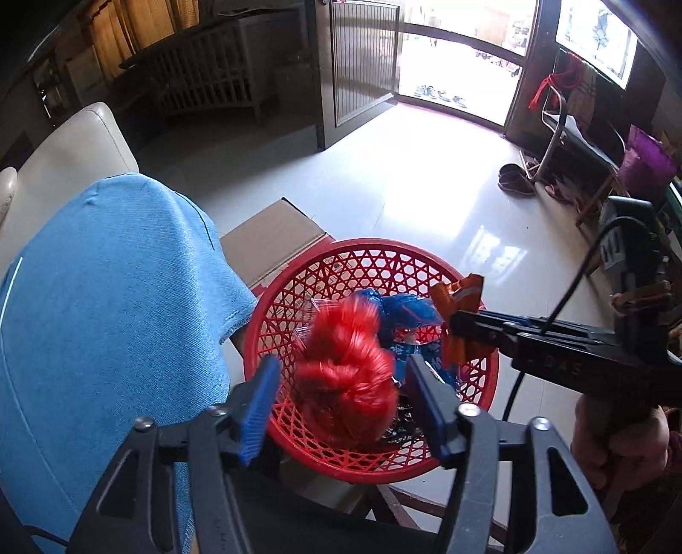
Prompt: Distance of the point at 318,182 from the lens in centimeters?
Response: 117.2 cm.

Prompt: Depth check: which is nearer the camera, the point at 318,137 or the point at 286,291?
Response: The point at 286,291.

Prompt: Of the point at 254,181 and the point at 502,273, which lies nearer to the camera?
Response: The point at 502,273.

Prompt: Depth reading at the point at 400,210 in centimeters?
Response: 107.0 cm.

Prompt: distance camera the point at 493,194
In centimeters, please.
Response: 112.9 cm.

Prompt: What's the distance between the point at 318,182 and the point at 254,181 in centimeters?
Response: 34.1 cm.

